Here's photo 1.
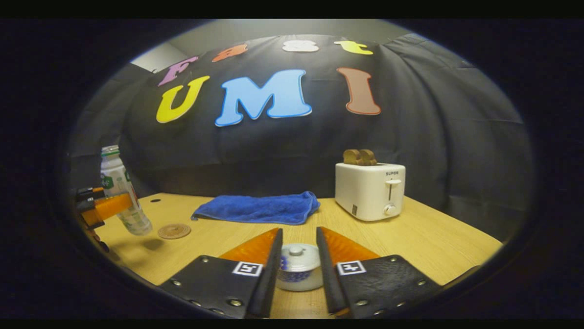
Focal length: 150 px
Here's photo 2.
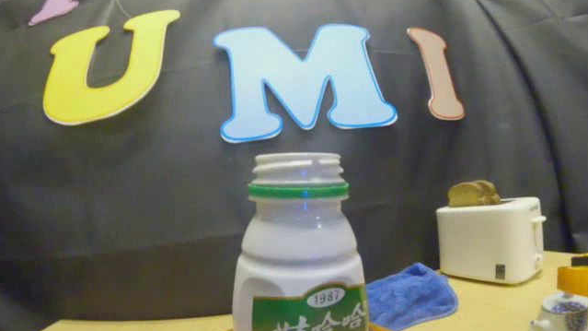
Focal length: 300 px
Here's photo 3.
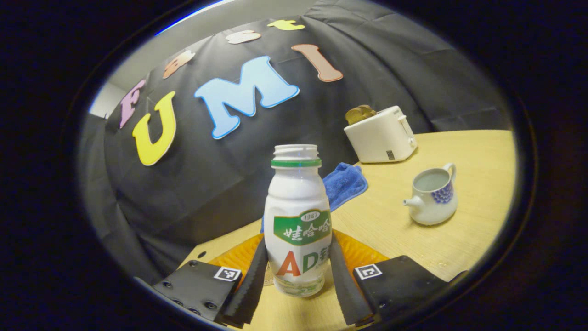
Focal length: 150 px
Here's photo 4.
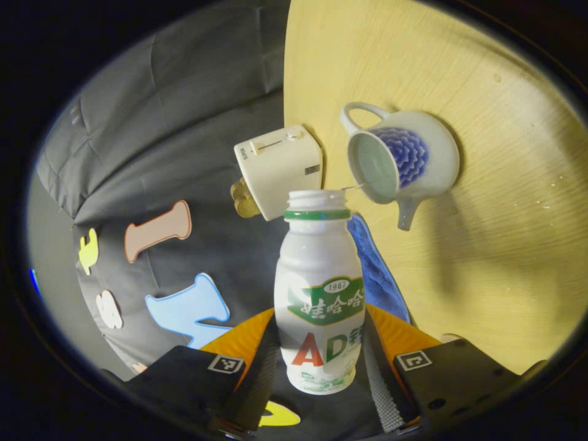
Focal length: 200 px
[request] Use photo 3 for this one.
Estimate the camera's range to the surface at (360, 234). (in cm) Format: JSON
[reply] {"result_cm": 21}
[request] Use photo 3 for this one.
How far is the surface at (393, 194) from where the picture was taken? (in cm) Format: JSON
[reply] {"result_cm": 26}
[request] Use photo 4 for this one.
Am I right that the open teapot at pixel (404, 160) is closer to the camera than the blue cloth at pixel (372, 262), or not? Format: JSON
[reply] {"result": true}
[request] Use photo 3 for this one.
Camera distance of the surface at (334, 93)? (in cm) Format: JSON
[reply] {"result_cm": 56}
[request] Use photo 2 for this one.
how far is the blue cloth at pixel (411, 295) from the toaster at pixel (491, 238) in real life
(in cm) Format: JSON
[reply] {"result_cm": 20}
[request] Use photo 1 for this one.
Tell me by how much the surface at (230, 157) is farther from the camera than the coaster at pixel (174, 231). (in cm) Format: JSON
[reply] {"result_cm": 30}
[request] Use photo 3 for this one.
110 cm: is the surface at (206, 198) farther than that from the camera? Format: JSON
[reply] {"result": false}
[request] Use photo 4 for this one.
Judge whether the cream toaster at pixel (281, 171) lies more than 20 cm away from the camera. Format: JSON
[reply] {"result": true}
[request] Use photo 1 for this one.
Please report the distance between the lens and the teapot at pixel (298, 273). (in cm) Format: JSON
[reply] {"result_cm": 10}
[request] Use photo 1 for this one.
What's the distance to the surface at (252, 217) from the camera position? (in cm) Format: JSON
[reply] {"result_cm": 35}
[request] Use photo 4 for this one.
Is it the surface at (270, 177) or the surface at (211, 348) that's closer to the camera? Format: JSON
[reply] {"result": "surface at (211, 348)"}
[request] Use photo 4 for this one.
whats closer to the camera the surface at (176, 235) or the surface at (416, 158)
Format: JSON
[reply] {"result": "surface at (416, 158)"}
